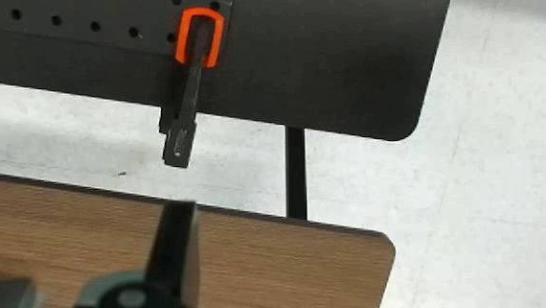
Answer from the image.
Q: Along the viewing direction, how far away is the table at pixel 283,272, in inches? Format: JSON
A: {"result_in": 24}
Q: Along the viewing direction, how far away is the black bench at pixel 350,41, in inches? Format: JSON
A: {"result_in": 21}
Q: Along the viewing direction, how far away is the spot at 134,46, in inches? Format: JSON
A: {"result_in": 19}
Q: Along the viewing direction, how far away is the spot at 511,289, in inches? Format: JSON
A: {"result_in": 57}
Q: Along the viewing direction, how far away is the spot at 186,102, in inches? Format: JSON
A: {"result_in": 19}
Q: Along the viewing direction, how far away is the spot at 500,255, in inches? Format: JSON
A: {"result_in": 56}
